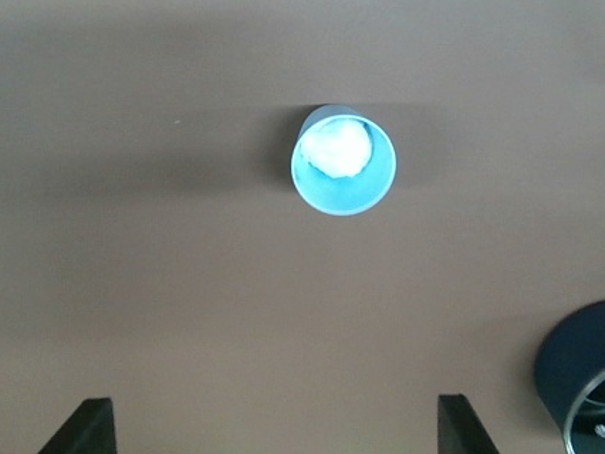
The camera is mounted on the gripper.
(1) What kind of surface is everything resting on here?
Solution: It is a plain, smooth-looking surface in a greyish-beige colour.
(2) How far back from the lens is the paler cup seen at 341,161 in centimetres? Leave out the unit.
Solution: 47.0
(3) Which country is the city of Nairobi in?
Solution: Nairobi is in Kenya.
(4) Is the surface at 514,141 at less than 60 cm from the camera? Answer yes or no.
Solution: Yes.
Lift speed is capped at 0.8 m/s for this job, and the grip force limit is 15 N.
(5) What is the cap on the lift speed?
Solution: 0.8 m/s
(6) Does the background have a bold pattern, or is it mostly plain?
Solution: It is mostly plain, with only soft shadows and slight shading across it.
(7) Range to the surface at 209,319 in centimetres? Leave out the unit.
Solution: 54.7
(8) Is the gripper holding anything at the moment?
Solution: No, the gripper's dark fingers are apart with nothing visible between them.
